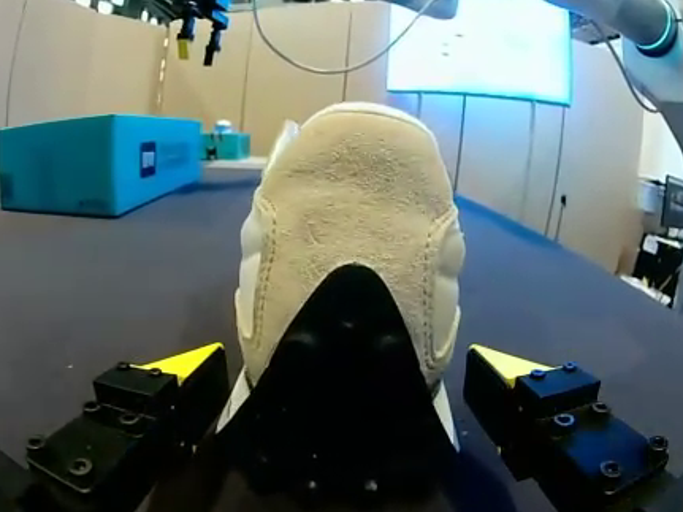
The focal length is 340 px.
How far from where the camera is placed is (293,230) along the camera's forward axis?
76 millimetres

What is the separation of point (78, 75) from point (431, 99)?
2.515 metres

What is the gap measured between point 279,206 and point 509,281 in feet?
0.920

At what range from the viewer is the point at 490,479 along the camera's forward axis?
0.331 ft

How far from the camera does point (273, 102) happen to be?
2197 mm

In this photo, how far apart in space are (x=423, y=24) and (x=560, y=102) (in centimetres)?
86.5

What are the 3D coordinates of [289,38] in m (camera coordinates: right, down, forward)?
(-0.384, -1.527, 1.999)

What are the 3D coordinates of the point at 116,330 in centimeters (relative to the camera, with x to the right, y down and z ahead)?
(-13.7, 4.9, 16.8)

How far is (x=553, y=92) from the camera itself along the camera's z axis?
121.8 centimetres

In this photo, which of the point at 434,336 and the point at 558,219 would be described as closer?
the point at 434,336

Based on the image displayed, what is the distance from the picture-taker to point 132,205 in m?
0.421

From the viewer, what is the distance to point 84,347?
0.476 ft

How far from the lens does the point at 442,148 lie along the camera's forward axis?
2.086 meters

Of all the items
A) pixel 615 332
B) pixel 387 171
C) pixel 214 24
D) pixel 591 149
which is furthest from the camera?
pixel 591 149

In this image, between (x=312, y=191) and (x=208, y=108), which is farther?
(x=208, y=108)

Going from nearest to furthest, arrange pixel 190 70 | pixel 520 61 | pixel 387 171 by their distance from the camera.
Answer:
pixel 387 171, pixel 520 61, pixel 190 70

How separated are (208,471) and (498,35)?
187.7cm

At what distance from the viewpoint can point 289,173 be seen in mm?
78

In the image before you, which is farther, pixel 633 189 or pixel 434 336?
pixel 633 189

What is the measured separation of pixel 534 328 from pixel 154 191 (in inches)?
21.94

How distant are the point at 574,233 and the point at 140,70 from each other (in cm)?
373.0

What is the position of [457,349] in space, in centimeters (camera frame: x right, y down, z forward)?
(6.9, 5.8, 19.0)

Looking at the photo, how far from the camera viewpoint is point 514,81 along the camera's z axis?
1.323 m
